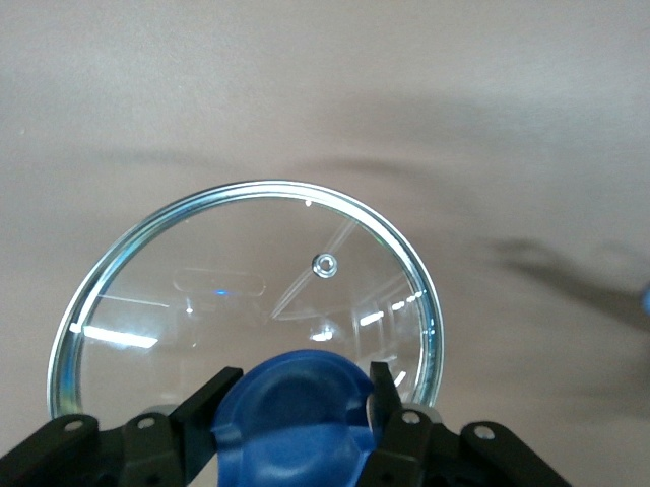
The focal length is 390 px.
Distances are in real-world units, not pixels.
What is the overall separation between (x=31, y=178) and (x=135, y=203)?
7.9cm

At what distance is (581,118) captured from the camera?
0.302m

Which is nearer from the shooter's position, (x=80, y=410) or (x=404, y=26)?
(x=80, y=410)

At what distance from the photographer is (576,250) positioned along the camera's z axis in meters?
0.340

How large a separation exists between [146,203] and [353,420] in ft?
0.829

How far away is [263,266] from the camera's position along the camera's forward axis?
0.335 metres

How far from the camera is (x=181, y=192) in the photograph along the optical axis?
0.310 metres

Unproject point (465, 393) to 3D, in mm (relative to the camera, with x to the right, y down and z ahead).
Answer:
(137, 145, 390)

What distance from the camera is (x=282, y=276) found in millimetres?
341

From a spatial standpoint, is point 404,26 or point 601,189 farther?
point 601,189

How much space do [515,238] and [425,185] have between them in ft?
0.310

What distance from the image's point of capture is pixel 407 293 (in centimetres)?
23.5

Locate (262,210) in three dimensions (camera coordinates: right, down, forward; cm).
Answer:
(-5.3, -3.0, 32.1)

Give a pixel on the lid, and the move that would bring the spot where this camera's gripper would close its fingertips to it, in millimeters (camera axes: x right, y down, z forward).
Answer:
(244,294), offset (-62, -22, 177)

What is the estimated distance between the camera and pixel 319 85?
28.7cm

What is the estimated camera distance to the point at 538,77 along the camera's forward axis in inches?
11.44

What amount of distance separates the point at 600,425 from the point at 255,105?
1.531ft

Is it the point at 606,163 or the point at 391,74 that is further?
the point at 606,163
